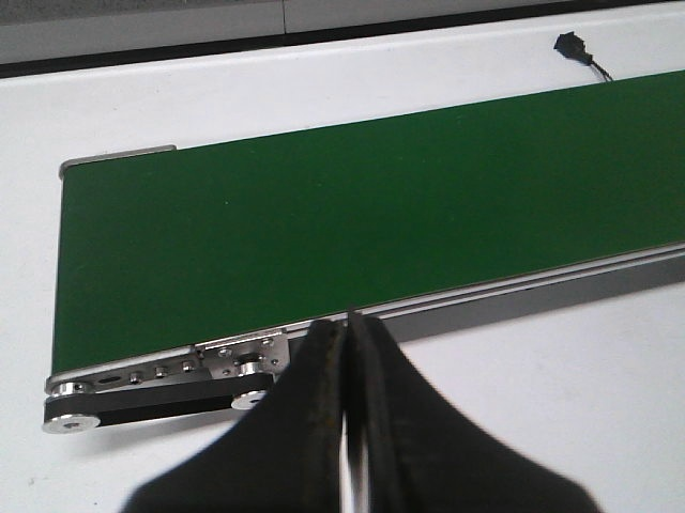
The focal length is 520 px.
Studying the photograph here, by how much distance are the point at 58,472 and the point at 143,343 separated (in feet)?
0.36

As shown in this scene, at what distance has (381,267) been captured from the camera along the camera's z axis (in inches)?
12.89

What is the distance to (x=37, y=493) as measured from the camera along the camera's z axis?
316 millimetres

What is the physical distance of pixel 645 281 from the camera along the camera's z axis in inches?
16.01

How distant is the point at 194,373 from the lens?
12.57 inches

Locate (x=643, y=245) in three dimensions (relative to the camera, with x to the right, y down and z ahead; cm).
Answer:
(19.4, 0.8, 34.2)

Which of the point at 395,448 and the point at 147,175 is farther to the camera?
the point at 147,175

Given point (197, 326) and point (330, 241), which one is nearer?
point (197, 326)

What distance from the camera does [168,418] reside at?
342mm

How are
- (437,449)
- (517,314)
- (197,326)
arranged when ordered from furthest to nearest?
(517,314) → (197,326) → (437,449)

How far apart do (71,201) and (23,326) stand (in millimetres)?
102

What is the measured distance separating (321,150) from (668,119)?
0.867 feet

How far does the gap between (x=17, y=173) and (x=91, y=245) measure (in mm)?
175

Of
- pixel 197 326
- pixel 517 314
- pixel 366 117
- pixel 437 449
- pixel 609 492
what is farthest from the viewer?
pixel 366 117

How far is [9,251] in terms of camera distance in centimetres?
40.5

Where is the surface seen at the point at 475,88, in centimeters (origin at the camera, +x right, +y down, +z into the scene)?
(13.0, -14.3, 51.9)

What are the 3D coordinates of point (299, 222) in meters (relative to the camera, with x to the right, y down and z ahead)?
(-0.029, -0.007, 0.344)

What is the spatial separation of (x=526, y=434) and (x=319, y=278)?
6.69 inches

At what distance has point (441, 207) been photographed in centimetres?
35.4

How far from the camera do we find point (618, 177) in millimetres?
371

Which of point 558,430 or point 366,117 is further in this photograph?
point 366,117

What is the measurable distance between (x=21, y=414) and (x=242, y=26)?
0.39 m

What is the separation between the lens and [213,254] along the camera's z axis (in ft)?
1.08
